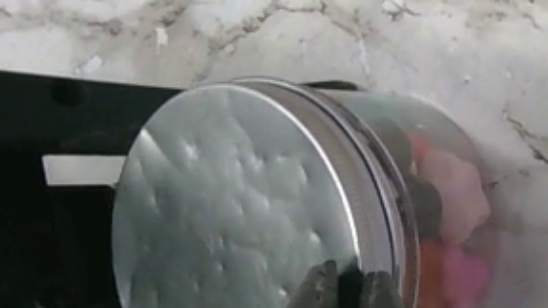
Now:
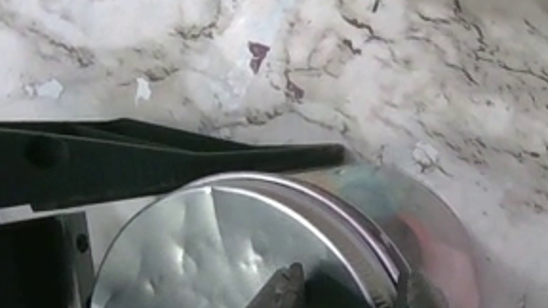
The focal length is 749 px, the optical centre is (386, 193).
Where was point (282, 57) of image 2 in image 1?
out of view
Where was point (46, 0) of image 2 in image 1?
out of view
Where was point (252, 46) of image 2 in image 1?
out of view
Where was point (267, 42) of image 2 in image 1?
out of view
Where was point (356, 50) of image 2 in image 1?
out of view
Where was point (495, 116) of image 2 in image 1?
out of view
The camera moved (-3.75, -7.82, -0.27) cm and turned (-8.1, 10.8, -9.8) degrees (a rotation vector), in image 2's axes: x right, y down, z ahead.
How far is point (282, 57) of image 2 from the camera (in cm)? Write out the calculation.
Same point in image 1: out of view, so can't triangulate
Depth by eye ≈ 22.6 cm
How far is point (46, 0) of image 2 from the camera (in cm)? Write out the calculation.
Same point in image 1: out of view, so can't triangulate
Depth by eye ≈ 26.0 cm
